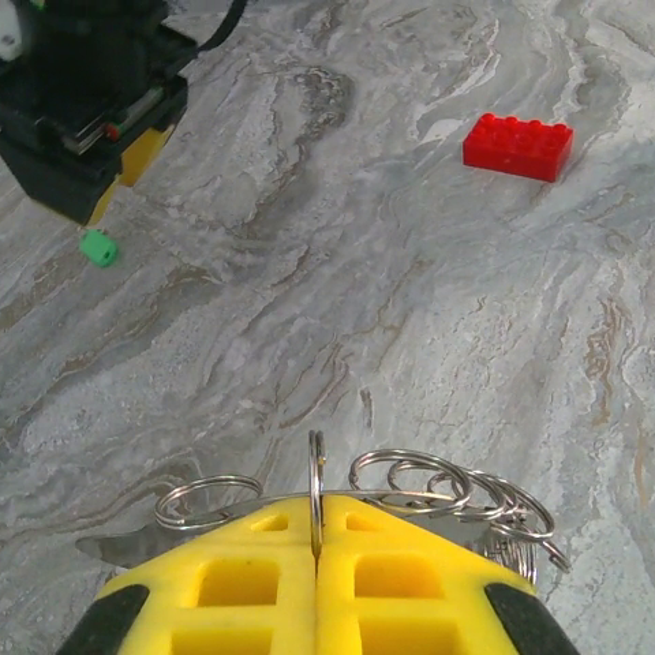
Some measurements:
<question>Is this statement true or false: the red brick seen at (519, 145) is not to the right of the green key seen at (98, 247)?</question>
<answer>false</answer>
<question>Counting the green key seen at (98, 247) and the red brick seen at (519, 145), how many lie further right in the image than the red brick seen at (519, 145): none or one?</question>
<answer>none</answer>
